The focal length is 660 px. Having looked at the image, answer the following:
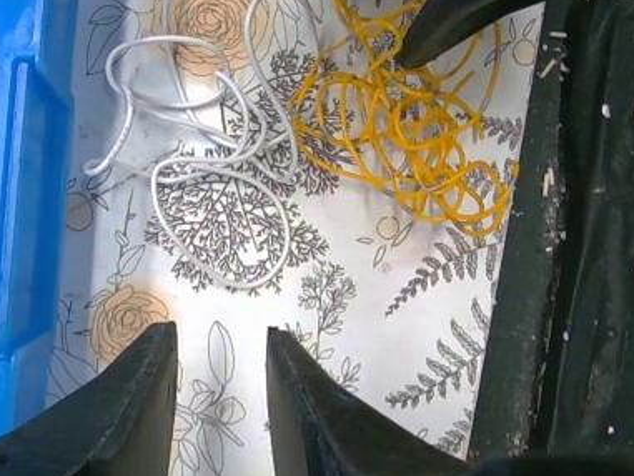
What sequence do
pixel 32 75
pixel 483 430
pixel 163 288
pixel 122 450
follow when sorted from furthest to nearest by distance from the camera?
pixel 483 430 → pixel 163 288 → pixel 32 75 → pixel 122 450

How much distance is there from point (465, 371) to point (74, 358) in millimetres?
127

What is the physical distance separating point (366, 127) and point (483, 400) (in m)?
0.100

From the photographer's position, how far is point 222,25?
0.215 meters

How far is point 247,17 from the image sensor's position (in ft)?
0.706

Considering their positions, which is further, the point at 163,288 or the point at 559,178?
the point at 559,178

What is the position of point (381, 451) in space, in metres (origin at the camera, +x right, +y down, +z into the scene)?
(0.008, 0.026, 0.079)

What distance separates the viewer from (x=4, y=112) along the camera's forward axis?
15.2 cm

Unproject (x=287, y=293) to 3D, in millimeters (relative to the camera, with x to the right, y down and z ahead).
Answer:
(-10, 18, 212)

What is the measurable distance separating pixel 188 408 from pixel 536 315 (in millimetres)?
120

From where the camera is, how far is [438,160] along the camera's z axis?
8.69 inches

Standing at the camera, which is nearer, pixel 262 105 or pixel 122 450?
pixel 122 450

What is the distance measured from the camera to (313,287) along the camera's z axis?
214 mm

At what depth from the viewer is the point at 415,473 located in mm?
71

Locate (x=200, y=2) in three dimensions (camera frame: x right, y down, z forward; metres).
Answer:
(-0.039, -0.078, 0.215)

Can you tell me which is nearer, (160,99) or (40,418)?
(40,418)

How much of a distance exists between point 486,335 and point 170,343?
12.2 cm

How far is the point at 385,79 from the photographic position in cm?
22.0

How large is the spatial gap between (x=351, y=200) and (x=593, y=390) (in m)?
0.102

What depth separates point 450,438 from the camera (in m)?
0.215

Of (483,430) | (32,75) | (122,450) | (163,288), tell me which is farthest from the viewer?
(483,430)

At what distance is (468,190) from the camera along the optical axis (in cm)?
22.1

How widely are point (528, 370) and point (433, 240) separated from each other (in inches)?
2.24
